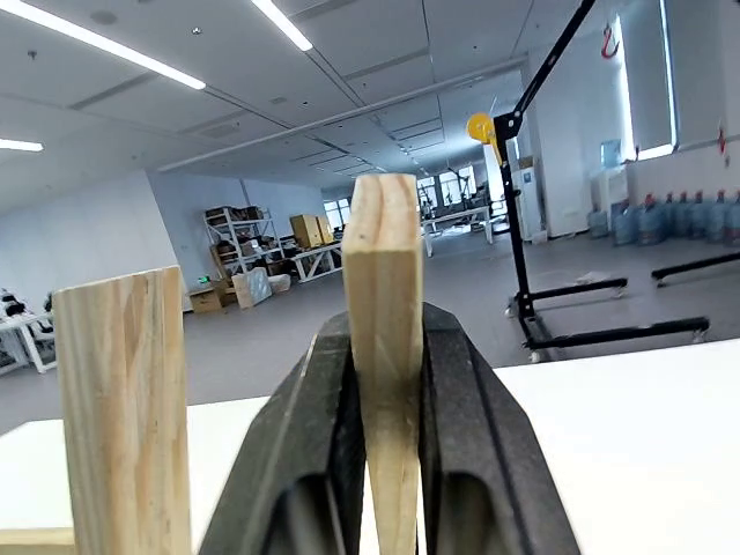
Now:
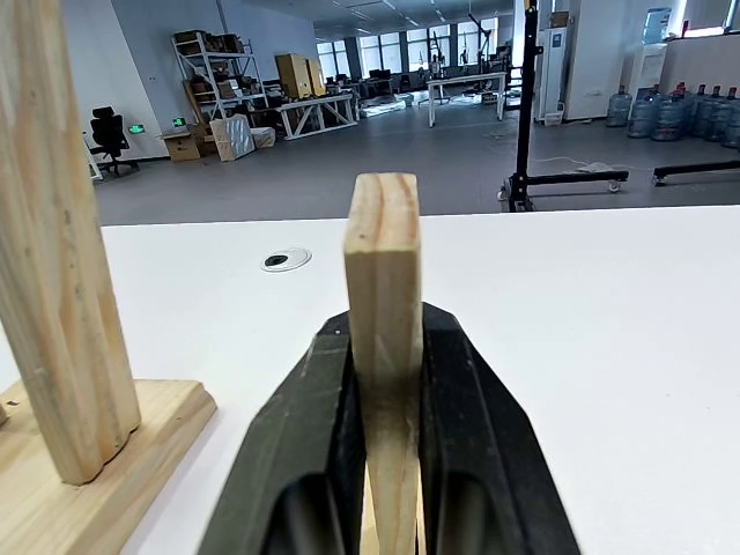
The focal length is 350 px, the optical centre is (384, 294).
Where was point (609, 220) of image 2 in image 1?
[647, 369]
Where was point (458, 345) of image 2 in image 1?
on the gripper
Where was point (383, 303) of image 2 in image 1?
moved
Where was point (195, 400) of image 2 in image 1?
out of view
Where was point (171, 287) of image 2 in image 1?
[211, 489]
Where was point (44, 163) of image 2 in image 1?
[158, 482]
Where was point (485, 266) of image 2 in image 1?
[539, 439]
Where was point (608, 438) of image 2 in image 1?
out of view
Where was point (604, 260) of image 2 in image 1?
[661, 423]
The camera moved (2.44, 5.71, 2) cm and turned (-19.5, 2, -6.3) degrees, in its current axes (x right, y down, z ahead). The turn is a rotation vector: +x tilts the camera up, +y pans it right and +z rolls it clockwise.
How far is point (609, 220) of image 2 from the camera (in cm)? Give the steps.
Match in image 1: (647, 369)
Lens distortion: small
With the camera's turn undone = (647, 369) rotated by (19.5, -2, 6.3) degrees = (619, 275)
Disparity in y = 275 - 220 = 55 px
Pixels from centre = 275 - 294 = -19 px
Depth = (focal length * move down - pixels from centre * move ahead) / disparity = (350 * 5.71 - (-19) * 2) / 55 = (1998.5 - (-38)) / 55 = 2036.5 / 55 = 37.0 cm
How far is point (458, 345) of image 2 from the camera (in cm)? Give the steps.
Match in image 1: it moves with the camera, so can't triangulate
Depth by eye: about 7.1 cm
